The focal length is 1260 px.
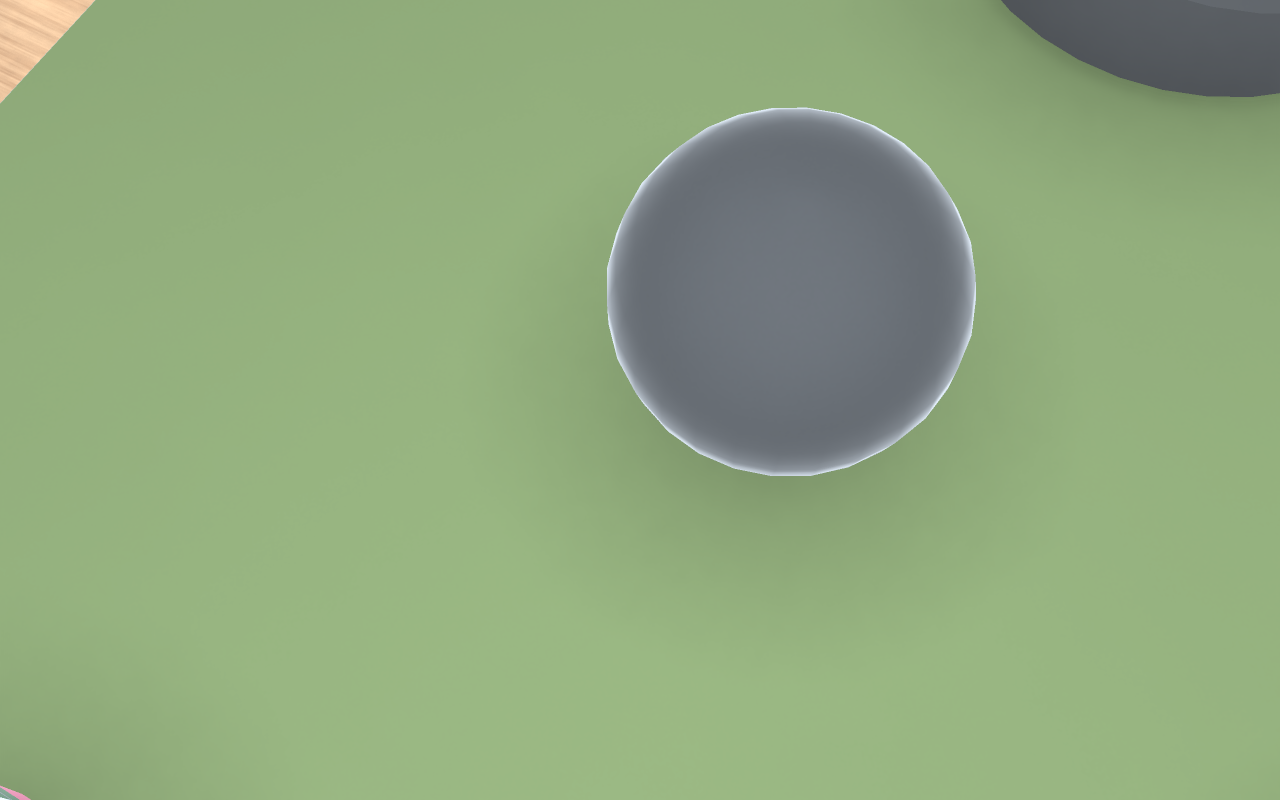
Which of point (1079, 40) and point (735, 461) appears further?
point (1079, 40)

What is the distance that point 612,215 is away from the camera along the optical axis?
0.278 metres

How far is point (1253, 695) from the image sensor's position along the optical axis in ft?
0.763

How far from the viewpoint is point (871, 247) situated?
0.654 ft

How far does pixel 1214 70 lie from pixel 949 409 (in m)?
0.100

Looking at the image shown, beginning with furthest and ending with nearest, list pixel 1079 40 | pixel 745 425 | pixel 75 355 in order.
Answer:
pixel 1079 40, pixel 75 355, pixel 745 425

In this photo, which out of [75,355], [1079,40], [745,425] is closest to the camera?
[745,425]

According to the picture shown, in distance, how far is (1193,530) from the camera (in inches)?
9.69

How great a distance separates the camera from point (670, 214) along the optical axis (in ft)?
0.684

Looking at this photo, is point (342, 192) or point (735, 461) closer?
point (735, 461)

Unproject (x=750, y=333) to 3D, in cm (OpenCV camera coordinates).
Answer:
(1.8, -1.1, 20.0)

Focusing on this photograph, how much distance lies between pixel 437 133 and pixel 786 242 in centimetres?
11.9

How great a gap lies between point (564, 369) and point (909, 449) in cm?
7.2

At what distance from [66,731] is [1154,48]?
0.262 metres

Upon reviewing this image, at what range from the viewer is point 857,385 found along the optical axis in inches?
8.00

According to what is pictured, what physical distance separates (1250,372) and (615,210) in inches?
5.42

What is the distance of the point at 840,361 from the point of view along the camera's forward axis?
7.90 inches

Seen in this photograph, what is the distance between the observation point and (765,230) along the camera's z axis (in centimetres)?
19.9

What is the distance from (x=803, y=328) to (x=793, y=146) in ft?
0.102

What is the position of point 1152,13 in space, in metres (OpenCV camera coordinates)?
(0.109, -0.082, 0.268)

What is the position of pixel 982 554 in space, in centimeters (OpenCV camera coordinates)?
(6.7, 3.0, 24.4)

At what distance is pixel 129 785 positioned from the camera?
228 mm
